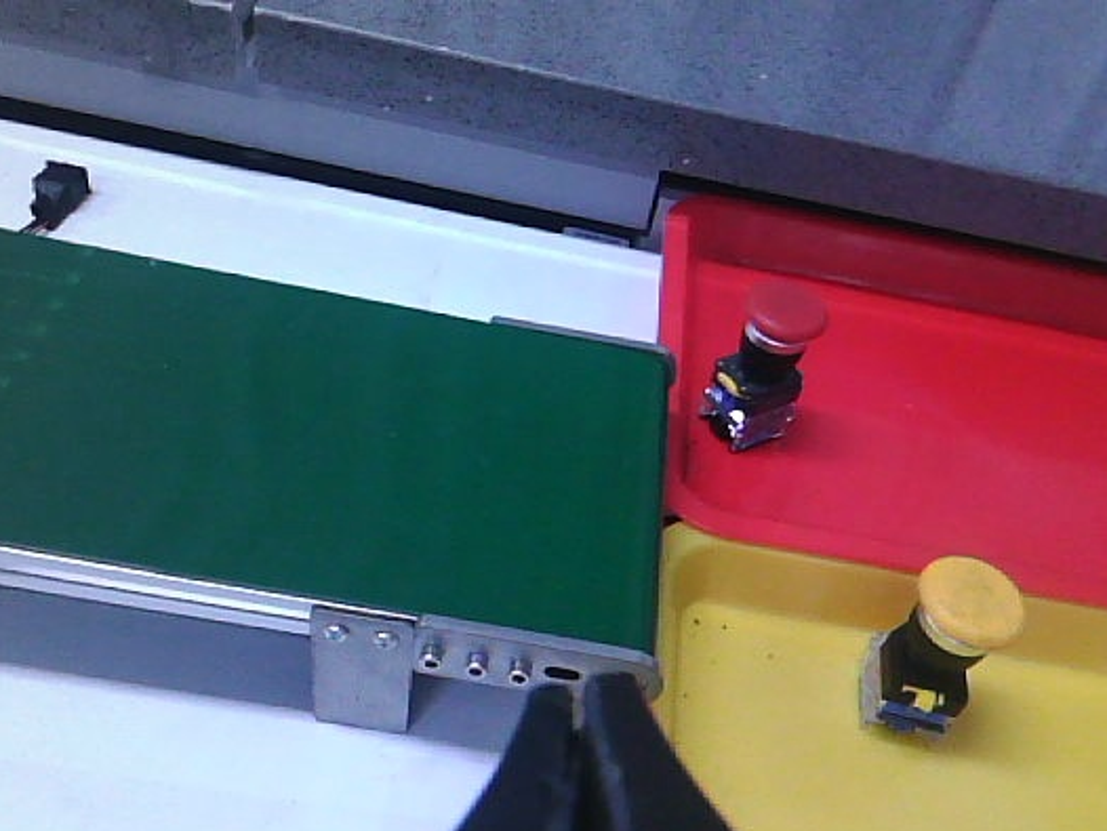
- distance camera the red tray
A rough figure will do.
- About 55 centimetres.
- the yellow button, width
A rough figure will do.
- Somewhere near 4 centimetres.
